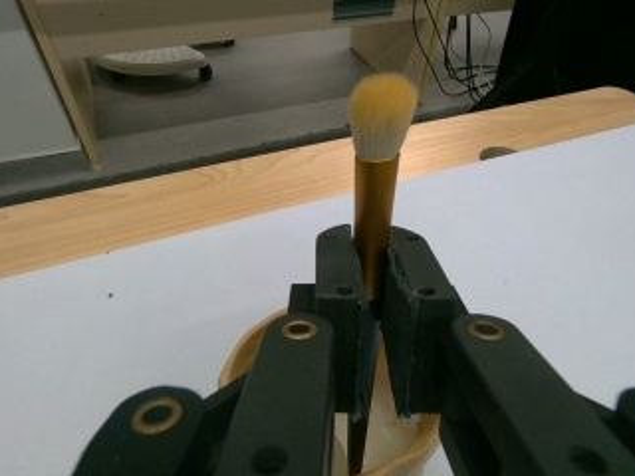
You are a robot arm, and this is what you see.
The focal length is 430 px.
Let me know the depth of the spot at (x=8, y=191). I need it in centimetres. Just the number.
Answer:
122.0
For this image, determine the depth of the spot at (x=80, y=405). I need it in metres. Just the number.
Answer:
0.212
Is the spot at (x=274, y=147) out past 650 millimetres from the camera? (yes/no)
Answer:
Yes.
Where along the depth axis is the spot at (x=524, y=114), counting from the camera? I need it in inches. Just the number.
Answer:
18.1
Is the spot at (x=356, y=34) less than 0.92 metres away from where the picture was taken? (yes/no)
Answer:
No.
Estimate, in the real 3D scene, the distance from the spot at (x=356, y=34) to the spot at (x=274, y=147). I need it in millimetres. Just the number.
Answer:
828
